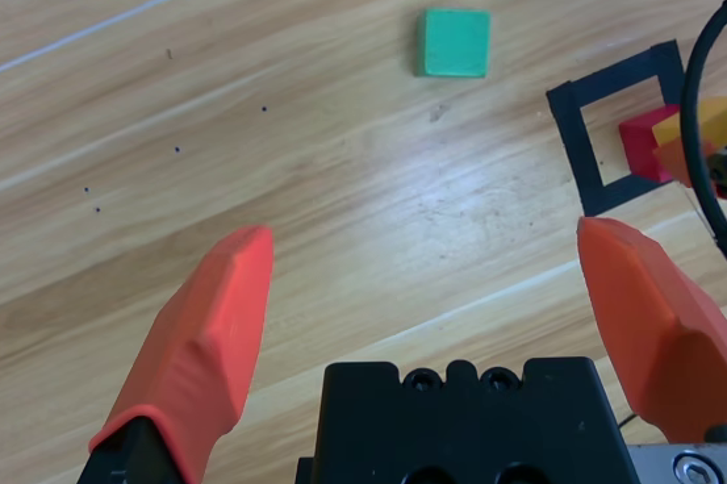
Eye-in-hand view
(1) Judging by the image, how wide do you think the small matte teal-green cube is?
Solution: 43 millimeters
